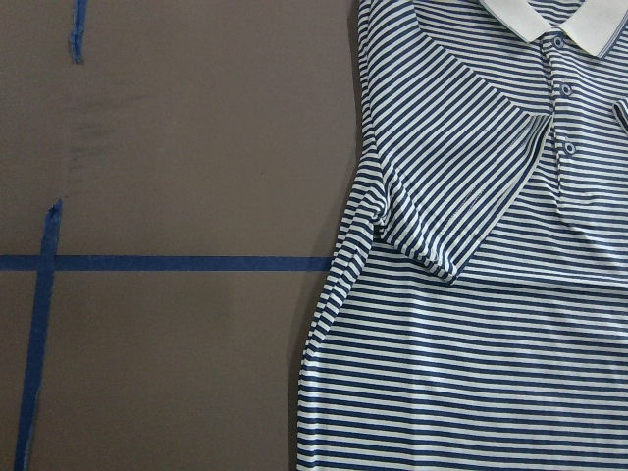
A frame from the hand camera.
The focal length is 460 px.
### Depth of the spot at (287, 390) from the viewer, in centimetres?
approx. 29.3 centimetres

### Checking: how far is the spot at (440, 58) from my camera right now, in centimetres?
approx. 37.3 centimetres

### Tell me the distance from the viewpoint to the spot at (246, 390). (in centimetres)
approx. 29.0 centimetres

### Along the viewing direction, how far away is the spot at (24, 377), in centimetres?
approx. 27.3 centimetres

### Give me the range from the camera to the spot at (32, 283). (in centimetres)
approx. 28.6 centimetres

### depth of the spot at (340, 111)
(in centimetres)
approx. 35.2 centimetres

